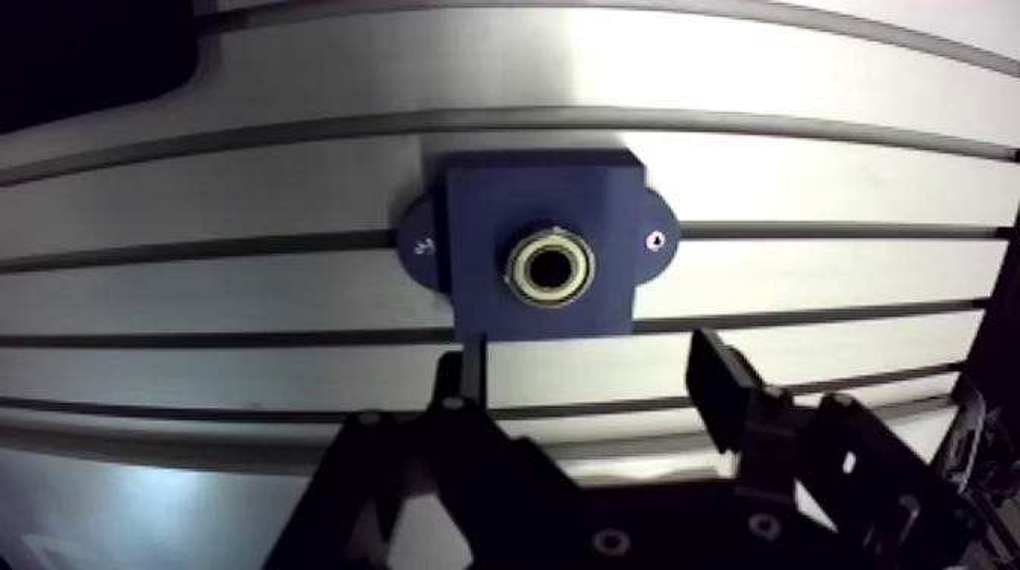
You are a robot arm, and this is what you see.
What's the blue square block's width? 0.07 m
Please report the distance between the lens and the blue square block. 0.21 m
